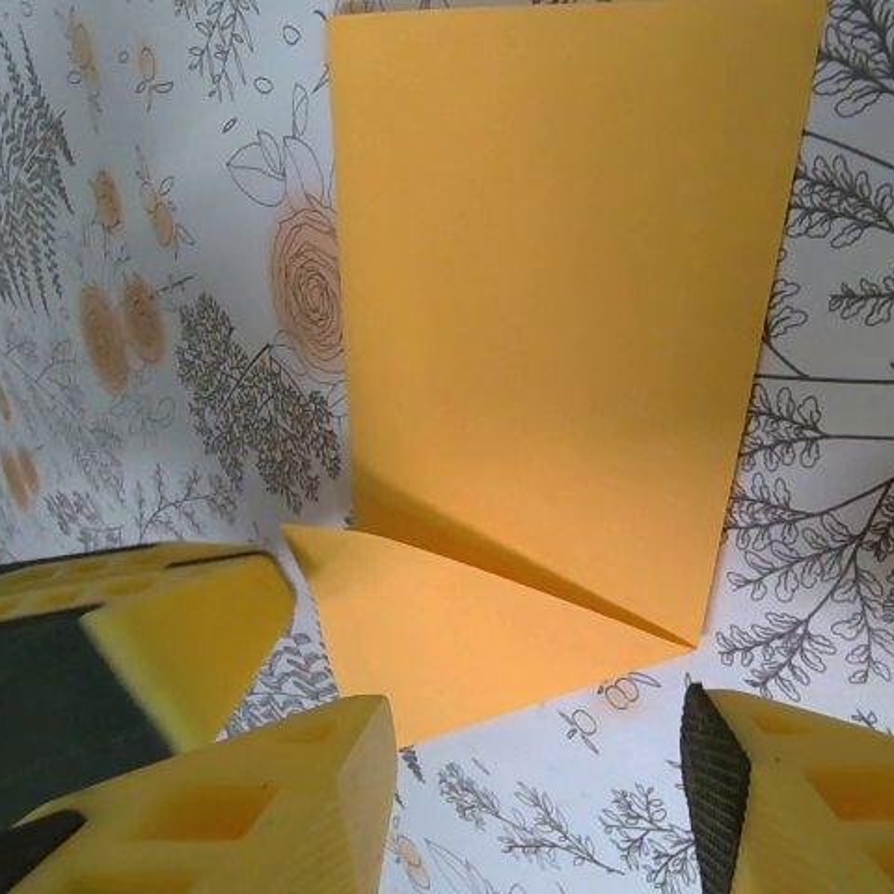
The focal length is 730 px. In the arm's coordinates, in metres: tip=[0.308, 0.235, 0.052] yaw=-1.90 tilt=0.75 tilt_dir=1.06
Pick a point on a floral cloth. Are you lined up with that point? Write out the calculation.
Floral cloth: pixel (142, 382)
Where the gripper would land, going straight down: (702, 602)
Gap right in the image ≈ -0.219 m
Gap up in the image ≈ 0.008 m
Image right, in the arm's axes = (cos(yaw), sin(yaw)) = (cos(-1.90), sin(-1.90)) = (-0.323, -0.946)
Image up, in the arm's axes = (-sin(yaw), cos(yaw)) = (0.946, -0.323)
Move = gap right × image right + gap up × image up = -0.219 × (-0.323, -0.946) + 0.008 × (0.946, -0.323) = (0.078, 0.205) m
Target = tip + move = (0.308, 0.235) + (0.078, 0.205) = (0.386, 0.440) m
Length of the move = √(0.078² + 0.205²) = 0.219 m
Lined up (within 0.02 m)? 0.219 ≥ 0.02, so no
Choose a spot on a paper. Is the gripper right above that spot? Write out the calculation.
Paper: pixel (563, 176)
Where the gripper would land, going straight down: (702, 602)
Gap right in the image ≈ -0.029 m
Gap up in the image ≈ 0.068 m
Image right, in the arm's axes = (cos(yaw), sin(yaw)) = (cos(-1.90), sin(-1.90)) = (-0.323, -0.946)
Image up, in the arm's axes = (-sin(yaw), cos(yaw)) = (0.946, -0.323)
Move = gap right × image right + gap up × image up = -0.029 × (-0.323, -0.946) + 0.068 × (0.946, -0.323) = (0.074, 0.005) m
Target = tip + move = (0.308, 0.235) + (0.074, 0.005) = (0.382, 0.240) m
Length of the move = √(0.074² + 0.005²) = 0.074 m
Lined up (within 0.02 m)? 0.074 ≥ 0.02, so no
